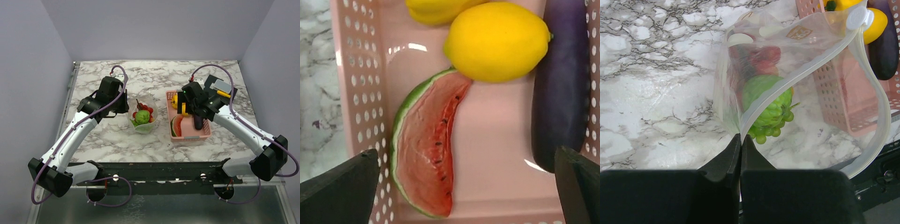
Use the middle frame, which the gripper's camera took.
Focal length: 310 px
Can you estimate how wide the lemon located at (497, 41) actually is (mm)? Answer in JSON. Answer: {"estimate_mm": 78}
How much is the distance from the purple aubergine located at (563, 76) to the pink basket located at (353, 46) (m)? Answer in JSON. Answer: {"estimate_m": 0.173}
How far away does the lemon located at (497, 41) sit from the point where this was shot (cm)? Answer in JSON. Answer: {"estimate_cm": 23.9}
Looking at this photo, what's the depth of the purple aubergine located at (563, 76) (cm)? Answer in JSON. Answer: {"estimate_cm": 25.9}
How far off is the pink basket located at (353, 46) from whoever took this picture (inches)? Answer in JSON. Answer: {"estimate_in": 9.4}
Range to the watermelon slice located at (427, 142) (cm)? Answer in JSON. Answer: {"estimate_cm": 28.6}
